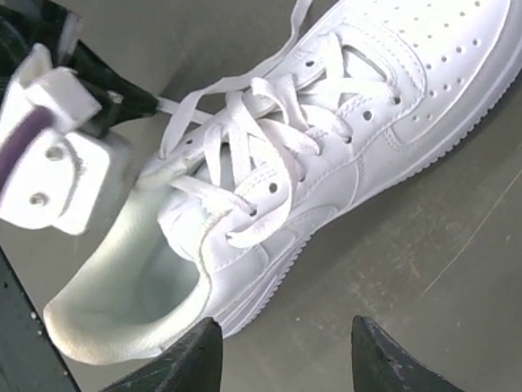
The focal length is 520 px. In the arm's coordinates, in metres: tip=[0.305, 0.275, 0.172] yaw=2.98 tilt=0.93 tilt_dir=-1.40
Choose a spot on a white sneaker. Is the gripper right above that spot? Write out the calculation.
White sneaker: pixel (361, 102)
Spot straight below the gripper: (399, 289)
Error right in the picture ≈ -0.001 m
Error up in the picture ≈ 0.084 m
Picture right, in the arm's axes = (cos(yaw), sin(yaw)) = (cos(2.98), sin(2.98)) = (-0.987, 0.161)
Picture up, in the arm's axes = (-sin(yaw), cos(yaw)) = (-0.161, -0.987)
Move = error right × picture right + error up × picture up = -0.001 × (-0.987, 0.161) + 0.084 × (-0.161, -0.987) = (-0.013, -0.083) m
Goal = tip + move = (0.305, 0.275) + (-0.013, -0.083) = (0.292, 0.192) m
Distance to move = √((-0.013)² + (-0.083)²) = 0.084 m
Lined up (within 0.02 m)? 0.084 ≥ 0.02, so no
